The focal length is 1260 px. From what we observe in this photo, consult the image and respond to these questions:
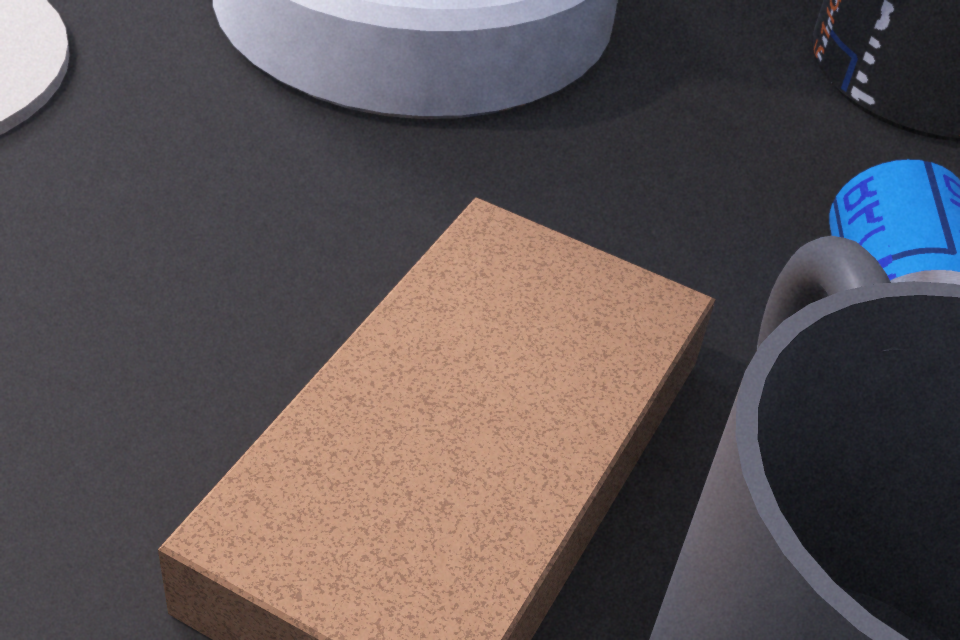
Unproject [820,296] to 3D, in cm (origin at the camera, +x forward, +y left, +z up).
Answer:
(23.2, -6.2, 0.4)

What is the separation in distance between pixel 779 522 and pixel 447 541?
0.08 metres

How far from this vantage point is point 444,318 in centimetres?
26.5

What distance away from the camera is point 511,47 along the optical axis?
336 mm

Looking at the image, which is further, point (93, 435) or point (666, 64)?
point (666, 64)

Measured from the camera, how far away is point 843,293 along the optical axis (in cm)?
19.1

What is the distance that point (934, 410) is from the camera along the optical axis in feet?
0.69

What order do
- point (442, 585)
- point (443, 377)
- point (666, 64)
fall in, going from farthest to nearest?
point (666, 64), point (443, 377), point (442, 585)

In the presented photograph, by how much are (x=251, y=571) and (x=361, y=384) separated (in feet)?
0.15

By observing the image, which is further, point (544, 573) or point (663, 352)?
point (663, 352)

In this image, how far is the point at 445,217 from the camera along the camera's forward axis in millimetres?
322

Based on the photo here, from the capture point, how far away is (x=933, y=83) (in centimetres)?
35.0

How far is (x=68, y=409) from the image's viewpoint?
0.879ft

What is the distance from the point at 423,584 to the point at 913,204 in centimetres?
15.0

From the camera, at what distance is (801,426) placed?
0.21 metres

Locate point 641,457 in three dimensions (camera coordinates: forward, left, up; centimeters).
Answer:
(27.3, -3.5, -3.0)

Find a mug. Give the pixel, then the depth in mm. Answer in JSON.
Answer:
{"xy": [833, 467], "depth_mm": 223}

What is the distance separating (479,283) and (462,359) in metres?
0.02
